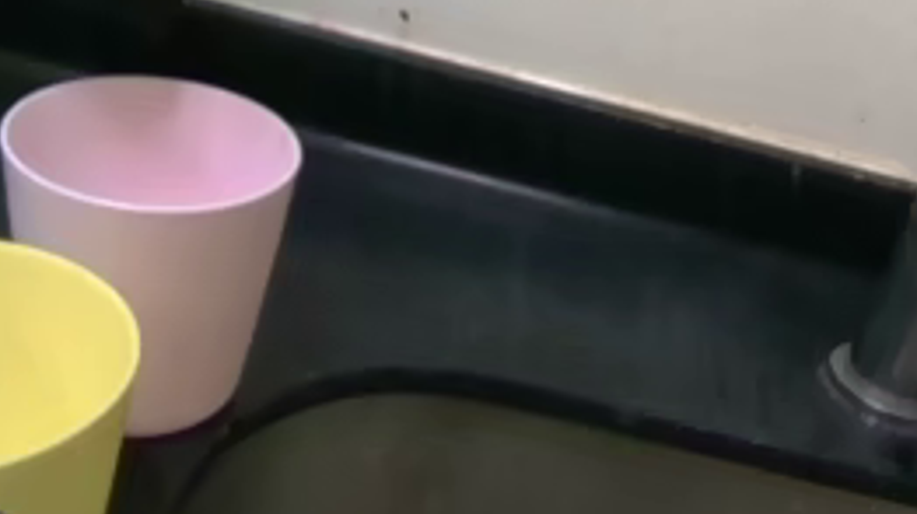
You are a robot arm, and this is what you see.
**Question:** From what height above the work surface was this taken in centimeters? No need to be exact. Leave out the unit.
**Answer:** 24

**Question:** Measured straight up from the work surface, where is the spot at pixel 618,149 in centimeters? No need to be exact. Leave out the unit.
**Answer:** 3

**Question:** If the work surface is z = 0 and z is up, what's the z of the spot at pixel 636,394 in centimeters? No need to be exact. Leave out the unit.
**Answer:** 0

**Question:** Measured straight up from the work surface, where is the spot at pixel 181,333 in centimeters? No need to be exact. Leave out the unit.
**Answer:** 4

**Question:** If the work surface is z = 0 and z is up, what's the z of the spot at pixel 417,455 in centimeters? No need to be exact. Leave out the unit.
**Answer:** 0

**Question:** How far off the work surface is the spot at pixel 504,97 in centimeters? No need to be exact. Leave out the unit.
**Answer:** 4

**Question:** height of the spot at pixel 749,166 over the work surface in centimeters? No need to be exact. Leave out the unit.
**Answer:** 4

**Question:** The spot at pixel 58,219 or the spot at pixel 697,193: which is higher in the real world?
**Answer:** spot at pixel 58,219

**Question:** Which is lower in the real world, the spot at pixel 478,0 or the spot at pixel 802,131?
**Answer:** spot at pixel 802,131

